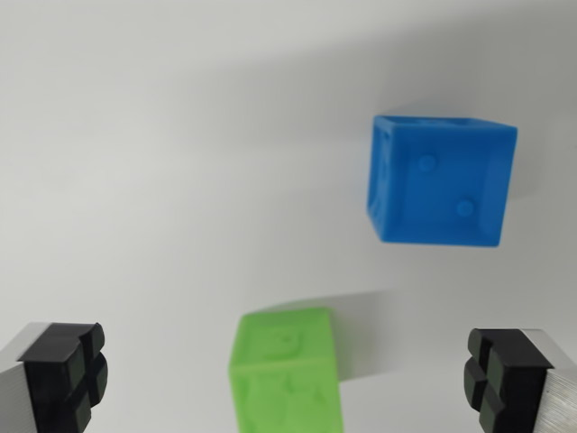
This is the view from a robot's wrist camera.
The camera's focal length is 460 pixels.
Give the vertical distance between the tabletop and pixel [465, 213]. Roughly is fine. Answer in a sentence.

Its height is 5 centimetres.

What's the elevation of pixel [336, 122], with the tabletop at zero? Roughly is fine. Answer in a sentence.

Its height is 0 centimetres.

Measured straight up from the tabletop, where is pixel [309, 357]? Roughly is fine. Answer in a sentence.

Its height is 5 centimetres.

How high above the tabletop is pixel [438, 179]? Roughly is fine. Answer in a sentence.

It's 5 centimetres up.

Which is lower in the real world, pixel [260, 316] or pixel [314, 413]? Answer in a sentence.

Pixel [260, 316] is lower.

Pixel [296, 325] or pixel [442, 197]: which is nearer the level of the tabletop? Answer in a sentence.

Pixel [296, 325] is lower.

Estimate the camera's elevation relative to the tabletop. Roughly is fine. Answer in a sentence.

The camera is at 25 centimetres.

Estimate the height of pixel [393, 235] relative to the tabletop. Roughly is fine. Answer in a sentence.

It's 5 centimetres up.

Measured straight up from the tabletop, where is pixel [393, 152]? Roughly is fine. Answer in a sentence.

Its height is 5 centimetres.

